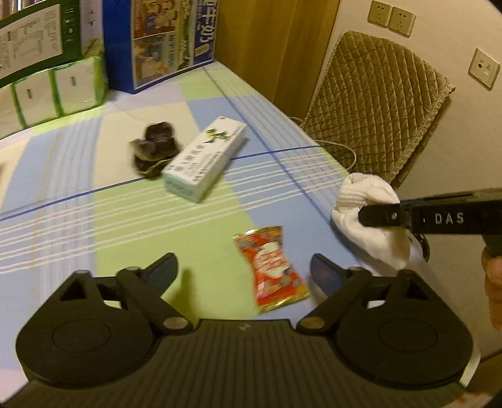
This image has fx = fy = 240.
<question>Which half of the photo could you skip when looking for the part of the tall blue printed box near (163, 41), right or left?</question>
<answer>Right.</answer>
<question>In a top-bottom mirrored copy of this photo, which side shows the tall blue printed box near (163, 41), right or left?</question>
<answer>Left.</answer>
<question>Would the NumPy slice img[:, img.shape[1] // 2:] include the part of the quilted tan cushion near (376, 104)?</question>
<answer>Yes.</answer>
